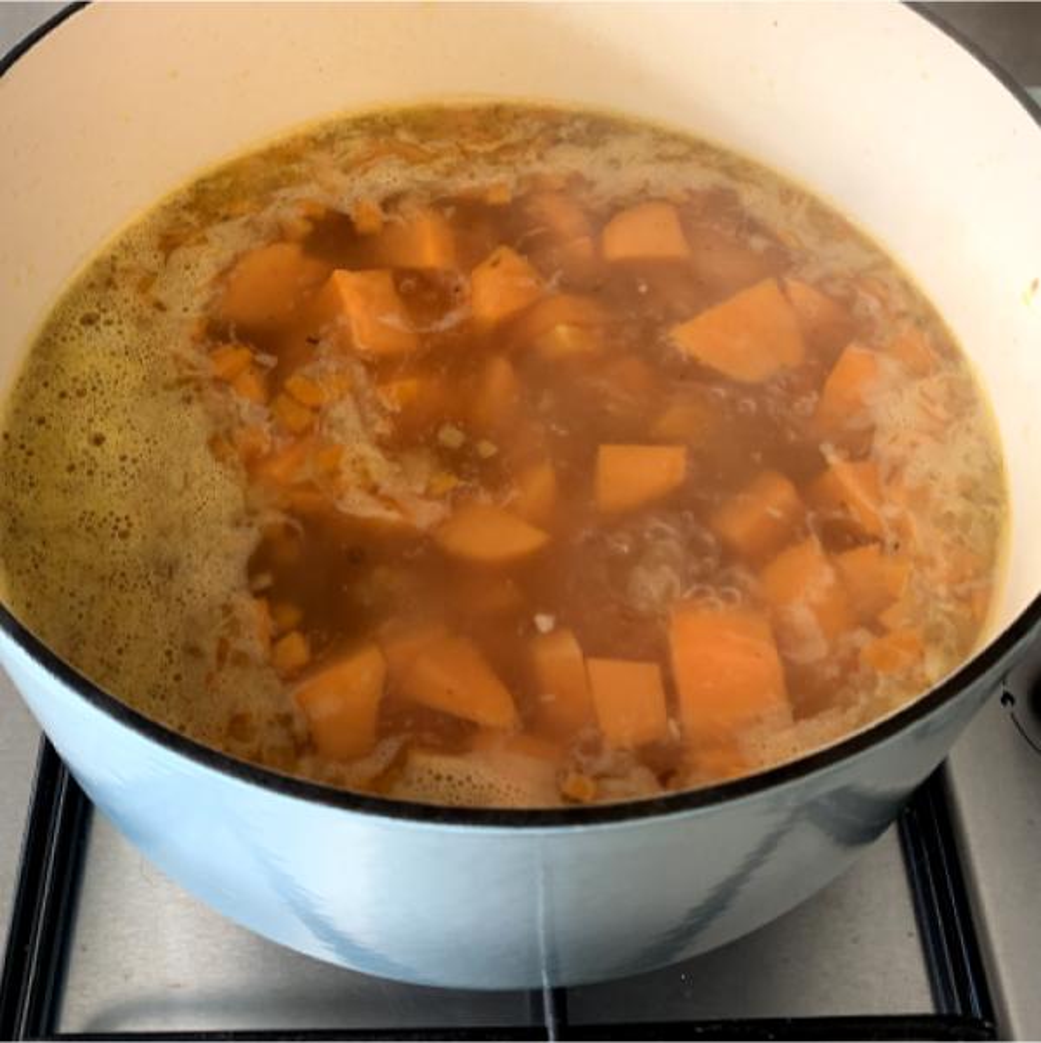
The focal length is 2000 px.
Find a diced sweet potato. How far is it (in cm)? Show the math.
Pixel: (724, 670)
Edge pixels: (712, 606), (736, 731)
Size in the image = sqrt((736 - 712)^2 + (731 - 606)^2) = 127 px
Physical size ≈ 2.8 cm
Distance = focal length * physical size / size in the image = 2000 * 2.8 / 127 = 44.1 cm
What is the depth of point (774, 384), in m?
0.495
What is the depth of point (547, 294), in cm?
51.4
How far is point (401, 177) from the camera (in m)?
0.547
